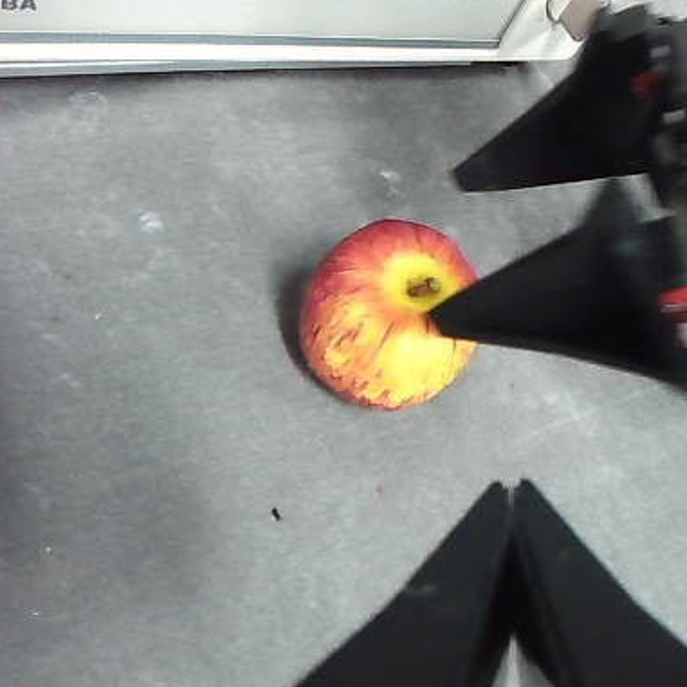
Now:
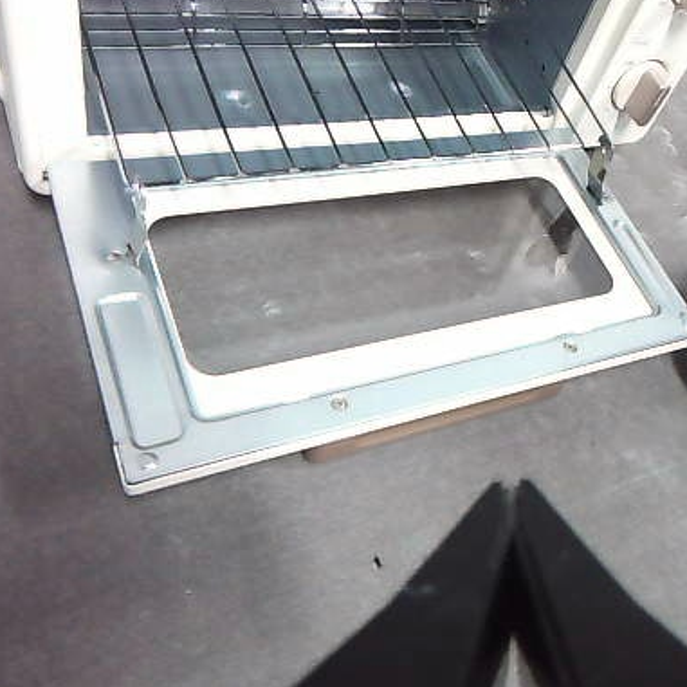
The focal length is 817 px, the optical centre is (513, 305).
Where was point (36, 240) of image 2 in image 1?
out of view
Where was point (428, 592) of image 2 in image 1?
on the gripper
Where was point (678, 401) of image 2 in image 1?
hidden
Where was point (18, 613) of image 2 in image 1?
out of view
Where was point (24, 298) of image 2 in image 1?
out of view
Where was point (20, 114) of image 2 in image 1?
out of view
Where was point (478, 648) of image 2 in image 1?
on the gripper
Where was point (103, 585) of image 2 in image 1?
out of view
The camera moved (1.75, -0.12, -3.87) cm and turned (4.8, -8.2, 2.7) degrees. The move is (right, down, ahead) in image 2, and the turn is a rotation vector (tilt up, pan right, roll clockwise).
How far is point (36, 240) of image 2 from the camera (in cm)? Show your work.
In image 1: out of view, so can't triangulate
Depth: about 38.8 cm
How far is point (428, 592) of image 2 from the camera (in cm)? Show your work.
In image 1: it moves with the camera, so can't triangulate
Depth: about 8.8 cm
